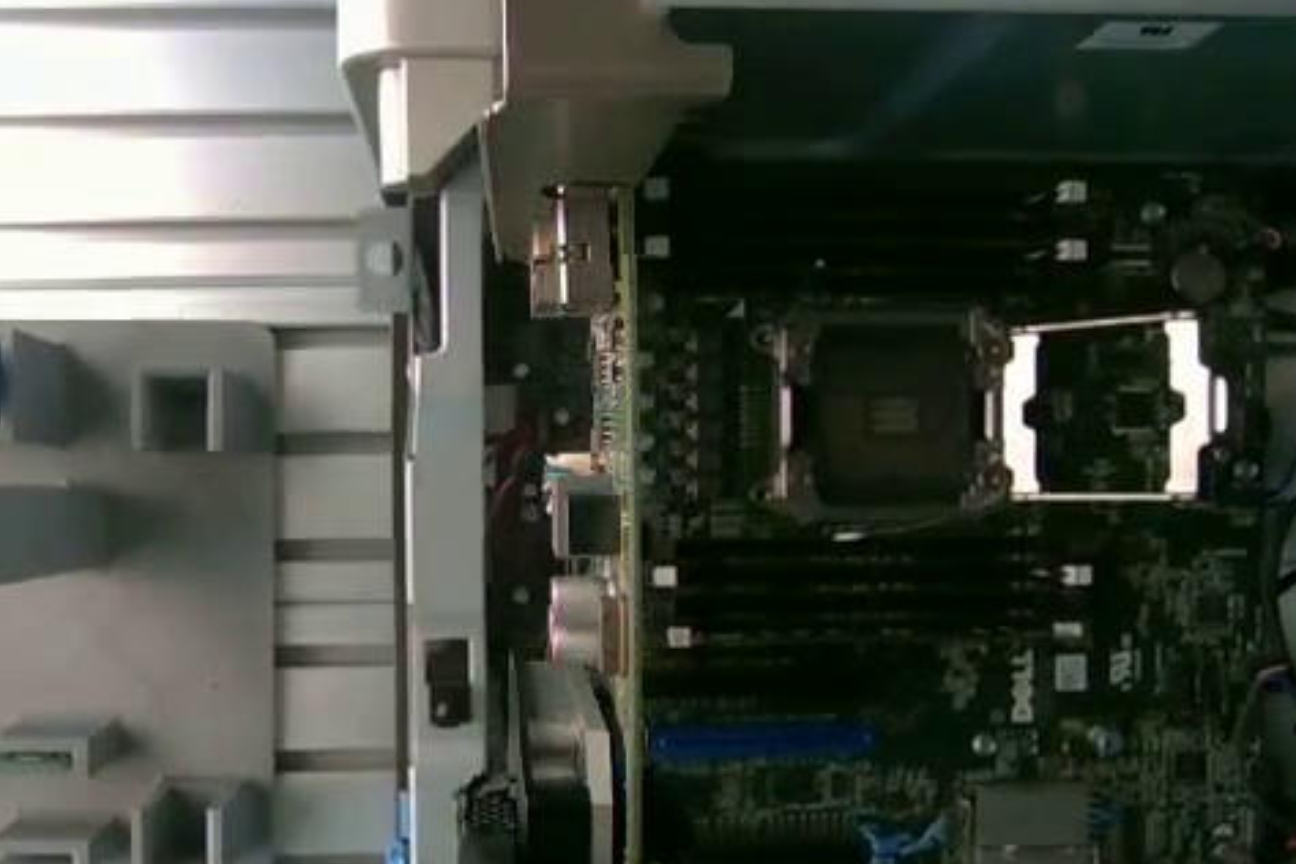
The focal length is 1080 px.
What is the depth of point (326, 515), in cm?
40.6
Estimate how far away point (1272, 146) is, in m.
0.37
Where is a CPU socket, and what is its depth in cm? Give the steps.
Pixel: (887, 397)
Endpoints: (775, 415), (999, 415)
Size in the image = 999 − 775 = 224 px
True size ≈ 8.2 cm
Depth = focal length × true size ÷ size in the image = 1080 × 8.2 ÷ 224 = 39.5 cm
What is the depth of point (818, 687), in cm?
39.2
